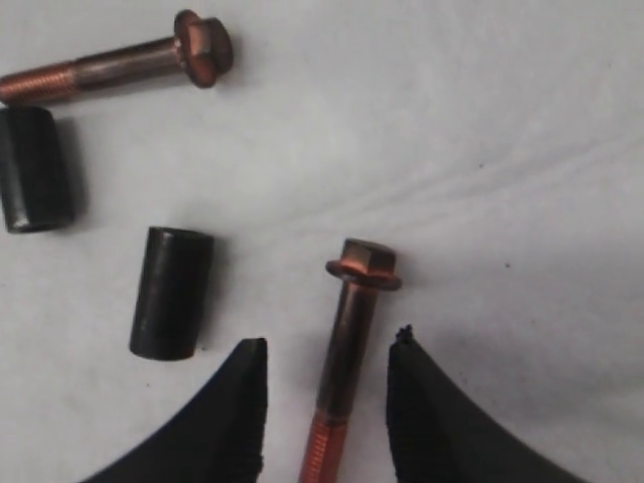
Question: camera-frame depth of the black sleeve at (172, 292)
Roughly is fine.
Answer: 5 in.

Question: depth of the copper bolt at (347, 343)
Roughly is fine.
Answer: 5 in.

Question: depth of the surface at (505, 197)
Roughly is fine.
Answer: 5 in.

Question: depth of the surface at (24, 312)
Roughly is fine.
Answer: 6 in.

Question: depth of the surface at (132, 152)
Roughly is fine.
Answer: 6 in.

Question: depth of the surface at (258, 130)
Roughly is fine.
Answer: 6 in.

